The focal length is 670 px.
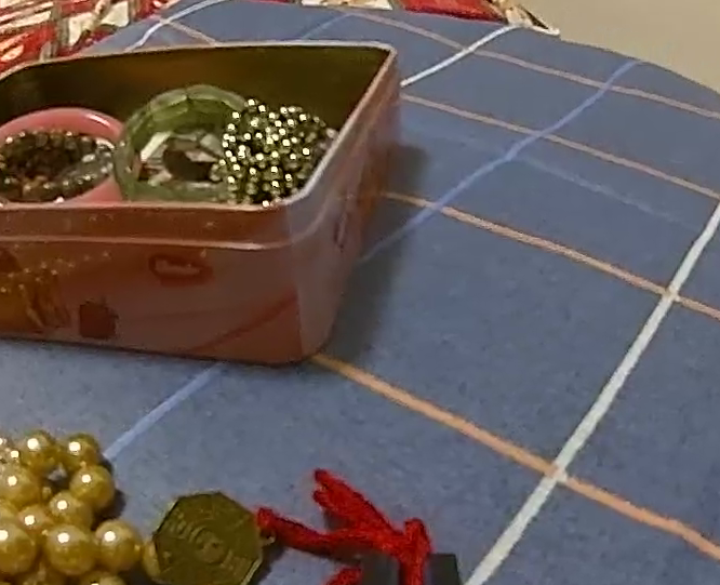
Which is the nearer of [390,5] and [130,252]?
[130,252]

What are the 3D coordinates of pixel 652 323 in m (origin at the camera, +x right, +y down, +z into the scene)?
(0.091, 0.008, 0.194)

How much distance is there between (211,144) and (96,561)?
0.617 ft

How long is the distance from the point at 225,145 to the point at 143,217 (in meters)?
0.084

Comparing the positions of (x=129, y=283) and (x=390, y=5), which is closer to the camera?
(x=129, y=283)

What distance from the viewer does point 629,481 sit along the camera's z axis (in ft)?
0.478

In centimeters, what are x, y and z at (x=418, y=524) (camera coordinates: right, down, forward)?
(1.3, 5.0, 13.6)

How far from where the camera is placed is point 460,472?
0.499ft

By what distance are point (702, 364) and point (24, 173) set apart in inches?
10.93

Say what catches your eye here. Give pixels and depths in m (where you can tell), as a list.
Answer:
- red cord [378, 522]
- brass medallion [205, 543]: 0.126 m
- pink tin [121, 286]: 0.178 m

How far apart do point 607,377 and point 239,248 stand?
106 mm

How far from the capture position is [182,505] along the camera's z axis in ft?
0.420

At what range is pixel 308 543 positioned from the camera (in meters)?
0.134

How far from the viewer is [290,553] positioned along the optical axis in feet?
0.444

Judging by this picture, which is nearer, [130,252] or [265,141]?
[130,252]

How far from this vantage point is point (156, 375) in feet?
0.600

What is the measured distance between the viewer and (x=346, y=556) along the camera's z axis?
133mm

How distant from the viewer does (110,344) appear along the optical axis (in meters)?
0.191
